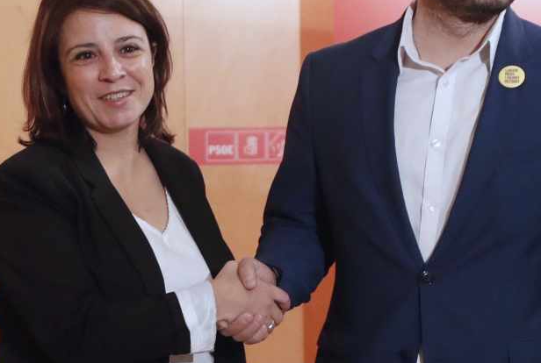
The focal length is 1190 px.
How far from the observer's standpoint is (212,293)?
1975mm

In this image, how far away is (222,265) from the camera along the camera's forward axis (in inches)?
83.3

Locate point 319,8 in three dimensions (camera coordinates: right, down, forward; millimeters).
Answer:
(213, -753, 5179)

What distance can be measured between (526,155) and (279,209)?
1.69 ft

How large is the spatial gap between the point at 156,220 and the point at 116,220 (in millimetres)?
121

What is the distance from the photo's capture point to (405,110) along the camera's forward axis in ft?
6.73

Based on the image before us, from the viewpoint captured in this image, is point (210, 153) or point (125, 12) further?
point (210, 153)

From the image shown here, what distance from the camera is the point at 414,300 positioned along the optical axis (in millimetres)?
1950

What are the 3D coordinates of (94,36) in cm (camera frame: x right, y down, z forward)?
(-30, -25, 204)

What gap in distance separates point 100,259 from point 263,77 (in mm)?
3301

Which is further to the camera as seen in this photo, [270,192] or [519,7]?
[519,7]

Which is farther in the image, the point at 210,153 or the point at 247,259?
the point at 210,153

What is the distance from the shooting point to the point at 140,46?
6.83 feet

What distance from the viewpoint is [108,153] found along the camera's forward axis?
6.92ft

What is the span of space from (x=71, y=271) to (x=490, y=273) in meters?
0.67

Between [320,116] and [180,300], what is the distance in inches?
17.1

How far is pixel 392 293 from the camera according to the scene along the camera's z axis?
1973mm

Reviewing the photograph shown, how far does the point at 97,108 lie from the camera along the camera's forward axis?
2050mm

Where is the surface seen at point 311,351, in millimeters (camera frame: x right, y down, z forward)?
(164, 682, 4773)

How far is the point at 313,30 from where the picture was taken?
17.0 feet

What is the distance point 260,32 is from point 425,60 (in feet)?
10.4
